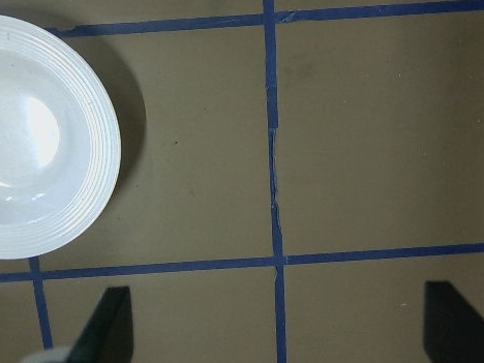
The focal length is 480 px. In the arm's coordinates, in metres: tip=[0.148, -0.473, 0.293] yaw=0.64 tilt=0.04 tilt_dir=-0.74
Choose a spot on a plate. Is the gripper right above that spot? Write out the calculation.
Plate: pixel (12, 130)
Going straight down, the gripper lands at: (249, 133)
Offset right in the image ≈ -0.220 m
Offset up in the image ≈ 0.009 m
Image right, in the arm's axes = (cos(yaw), sin(yaw)) = (cos(0.64), sin(0.64)) = (0.802, 0.597)
Image up, in the arm's axes = (-sin(yaw), cos(yaw)) = (-0.597, 0.802)
Move = offset right · image right + offset up · image up = -0.220 · (0.802, 0.597) + 0.009 · (-0.597, 0.802) = (-0.182, -0.124) m
New position = tip + move = (0.148, -0.473) + (-0.182, -0.124) = (-0.034, -0.597) m
Distance to move = √((-0.182)² + (-0.124)²) = 0.220 m
Lined up (within 0.02 m)? 0.220 ≥ 0.02, so no
